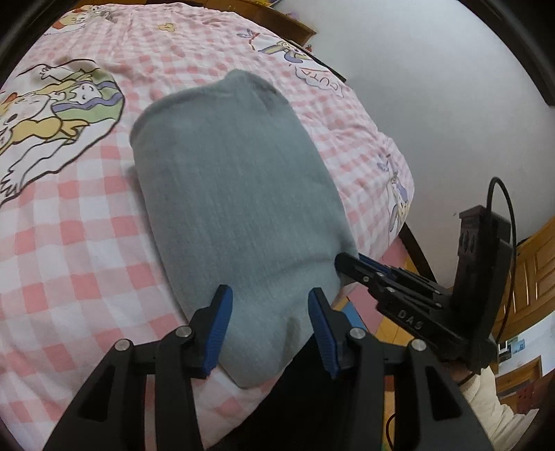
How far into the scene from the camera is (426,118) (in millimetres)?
1116

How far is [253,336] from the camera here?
12.0 cm

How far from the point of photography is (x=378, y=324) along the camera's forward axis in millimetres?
958

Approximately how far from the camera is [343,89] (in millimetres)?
443

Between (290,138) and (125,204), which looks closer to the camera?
(125,204)

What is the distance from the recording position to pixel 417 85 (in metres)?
1.028

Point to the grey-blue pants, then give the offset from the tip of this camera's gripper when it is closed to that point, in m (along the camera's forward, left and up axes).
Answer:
(236, 194), offset (0.006, 0.021, 0.062)

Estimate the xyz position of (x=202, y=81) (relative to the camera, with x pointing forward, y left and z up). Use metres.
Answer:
(0.236, 0.096, 0.223)

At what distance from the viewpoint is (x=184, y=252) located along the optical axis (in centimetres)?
11.8

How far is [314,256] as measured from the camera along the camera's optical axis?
0.546 ft

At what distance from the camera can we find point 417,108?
1126 millimetres

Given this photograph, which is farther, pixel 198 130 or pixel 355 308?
pixel 355 308

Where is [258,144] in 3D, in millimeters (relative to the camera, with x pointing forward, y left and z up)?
(151, 8, 70)

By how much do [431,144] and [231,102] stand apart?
5.772ft

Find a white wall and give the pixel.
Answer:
[434, 87]

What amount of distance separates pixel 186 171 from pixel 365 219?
258mm

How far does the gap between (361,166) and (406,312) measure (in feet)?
0.974

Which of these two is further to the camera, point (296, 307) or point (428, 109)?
point (428, 109)

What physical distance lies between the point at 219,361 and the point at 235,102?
18.8 cm
